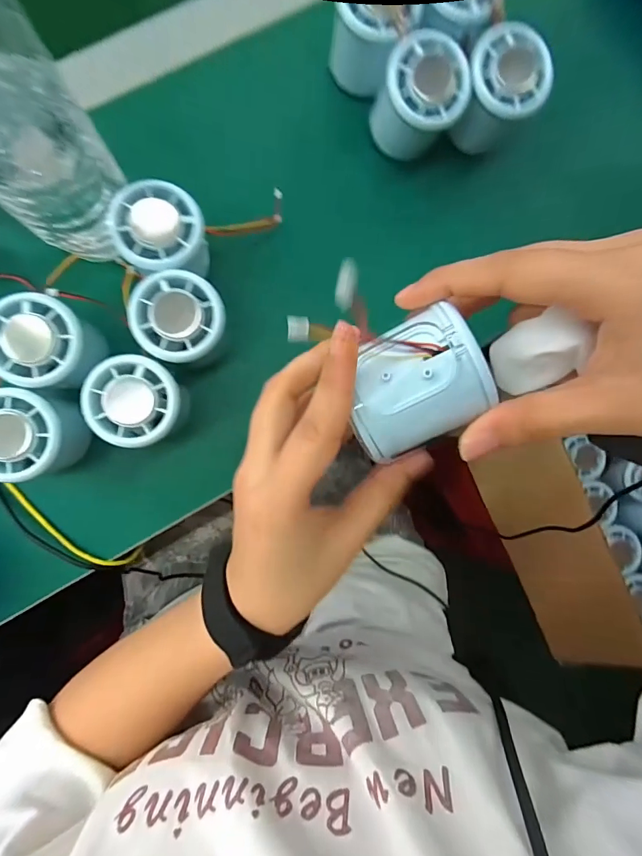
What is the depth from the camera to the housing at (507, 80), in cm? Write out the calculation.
Edge pixels: (517, 21), (482, 154)
Physical size parallel to the image plane ≈ 10.0 cm
Size in pixels = √((517 - 482)² + (154 - 21)²) = 138 px
Focal length ≈ 430 px
Depth = focal length × physical size / size in pixels = 430 × 10.0 / 138 = 31.2 cm
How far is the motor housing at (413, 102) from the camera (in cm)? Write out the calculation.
Edge pixels: (441, 32), (396, 161)
Physical size parallel to the image plane ≈ 9.8 cm
Size in pixels = √((441 - 396)² + (161 - 32)²) = 137 px
Depth = focal length × physical size / size in pixels = 430 × 9.8 / 137 = 30.8 cm
